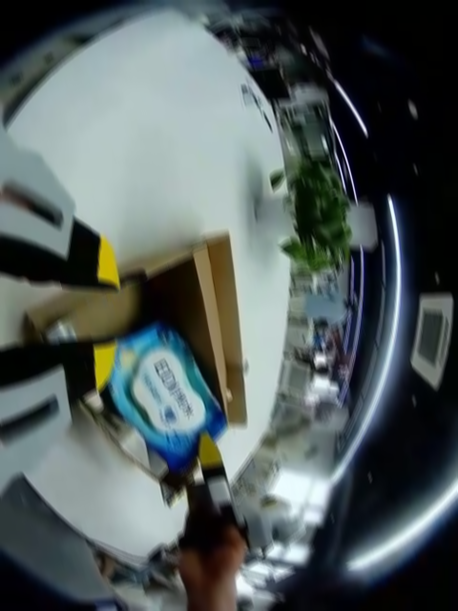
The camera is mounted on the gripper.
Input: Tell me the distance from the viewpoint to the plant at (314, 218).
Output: Maybe 0.41 meters.
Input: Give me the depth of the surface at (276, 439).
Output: 2.78 meters from the camera.
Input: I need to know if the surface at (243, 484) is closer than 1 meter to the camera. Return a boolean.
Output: False
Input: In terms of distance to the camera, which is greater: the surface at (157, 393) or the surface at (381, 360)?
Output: The surface at (381, 360), I'd say.
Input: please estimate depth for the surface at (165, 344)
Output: That's 0.22 meters.
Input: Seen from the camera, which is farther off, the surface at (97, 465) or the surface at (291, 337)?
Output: Looks like the surface at (291, 337).
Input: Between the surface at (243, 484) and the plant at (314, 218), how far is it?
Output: I get 4.33 meters.
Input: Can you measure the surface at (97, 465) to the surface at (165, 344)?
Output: Looks like 0.21 meters.
